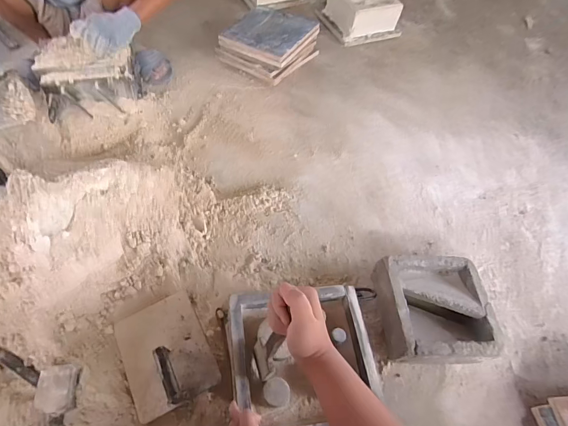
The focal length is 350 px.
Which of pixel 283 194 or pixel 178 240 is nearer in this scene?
pixel 178 240

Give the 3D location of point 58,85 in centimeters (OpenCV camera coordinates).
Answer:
(-57.0, -32.0, 84.4)

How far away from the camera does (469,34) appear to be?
1398 mm

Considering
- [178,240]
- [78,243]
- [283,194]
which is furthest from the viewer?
[283,194]

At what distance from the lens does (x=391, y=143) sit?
3.350 feet

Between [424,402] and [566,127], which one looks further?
[566,127]

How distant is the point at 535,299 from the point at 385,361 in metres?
0.391

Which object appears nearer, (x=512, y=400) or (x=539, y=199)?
(x=512, y=400)

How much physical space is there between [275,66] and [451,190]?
0.620m

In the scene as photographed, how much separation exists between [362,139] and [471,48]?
0.674 meters

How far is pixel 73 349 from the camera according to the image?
2.053 ft

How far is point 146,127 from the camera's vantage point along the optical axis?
971 mm

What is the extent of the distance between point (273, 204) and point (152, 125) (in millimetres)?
431

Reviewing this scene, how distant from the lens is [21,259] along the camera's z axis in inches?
23.90

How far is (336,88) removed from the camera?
1119mm

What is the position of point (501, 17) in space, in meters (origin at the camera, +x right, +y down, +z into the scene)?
(0.838, -0.757, 1.480)

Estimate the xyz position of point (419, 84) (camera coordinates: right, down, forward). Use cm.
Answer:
(42.4, -40.5, 117.3)

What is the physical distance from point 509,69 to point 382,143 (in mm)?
647

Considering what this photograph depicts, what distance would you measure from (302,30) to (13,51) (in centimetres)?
96.0

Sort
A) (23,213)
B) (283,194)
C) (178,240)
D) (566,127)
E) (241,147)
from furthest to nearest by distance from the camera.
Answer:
(566,127), (241,147), (283,194), (178,240), (23,213)

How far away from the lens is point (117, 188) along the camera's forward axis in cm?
72.6

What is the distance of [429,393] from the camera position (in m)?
0.704

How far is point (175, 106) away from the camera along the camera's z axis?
3.492ft
